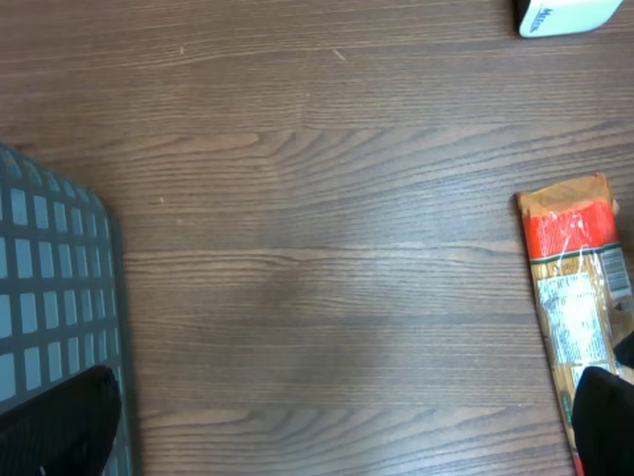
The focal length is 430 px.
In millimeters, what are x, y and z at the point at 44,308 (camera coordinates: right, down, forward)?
(-189, 49, 307)

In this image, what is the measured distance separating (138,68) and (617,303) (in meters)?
0.547

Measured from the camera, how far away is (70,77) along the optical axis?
489 mm

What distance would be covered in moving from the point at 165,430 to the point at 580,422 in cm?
44.8

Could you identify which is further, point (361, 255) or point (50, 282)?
point (361, 255)

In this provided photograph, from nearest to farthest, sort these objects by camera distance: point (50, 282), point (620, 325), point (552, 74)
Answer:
point (50, 282) → point (620, 325) → point (552, 74)

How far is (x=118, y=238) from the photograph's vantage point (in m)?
0.461

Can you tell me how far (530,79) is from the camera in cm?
43.3

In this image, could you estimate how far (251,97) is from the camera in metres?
0.464

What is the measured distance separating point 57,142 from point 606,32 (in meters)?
0.600

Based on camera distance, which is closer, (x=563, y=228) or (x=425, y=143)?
(x=563, y=228)

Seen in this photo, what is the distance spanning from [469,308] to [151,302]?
1.076ft

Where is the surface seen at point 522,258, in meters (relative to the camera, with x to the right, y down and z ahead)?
(0.207, 0.021, 0.420)

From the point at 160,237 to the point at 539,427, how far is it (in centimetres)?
42.9

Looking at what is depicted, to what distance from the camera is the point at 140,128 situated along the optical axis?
1.557 ft

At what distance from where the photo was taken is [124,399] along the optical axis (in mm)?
431

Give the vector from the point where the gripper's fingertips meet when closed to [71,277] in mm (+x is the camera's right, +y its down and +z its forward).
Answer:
(-198, -3, 253)

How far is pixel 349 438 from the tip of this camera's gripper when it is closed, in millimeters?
369

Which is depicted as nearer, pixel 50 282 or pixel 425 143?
pixel 50 282

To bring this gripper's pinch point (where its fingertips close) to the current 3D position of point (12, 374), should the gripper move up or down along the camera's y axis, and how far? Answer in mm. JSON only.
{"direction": "down", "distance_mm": 49}

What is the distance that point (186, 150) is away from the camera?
0.467 m

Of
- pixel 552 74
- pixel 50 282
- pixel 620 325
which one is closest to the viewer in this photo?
pixel 50 282

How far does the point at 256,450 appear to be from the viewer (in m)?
0.434

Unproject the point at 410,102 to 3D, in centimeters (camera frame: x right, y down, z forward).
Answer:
(9.8, -14.2, 44.5)

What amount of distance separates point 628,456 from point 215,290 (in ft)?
1.357

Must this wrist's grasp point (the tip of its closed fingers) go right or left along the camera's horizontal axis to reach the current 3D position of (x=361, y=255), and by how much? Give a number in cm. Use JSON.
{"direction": "right", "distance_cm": 4.2}

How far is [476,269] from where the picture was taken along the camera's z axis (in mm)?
424
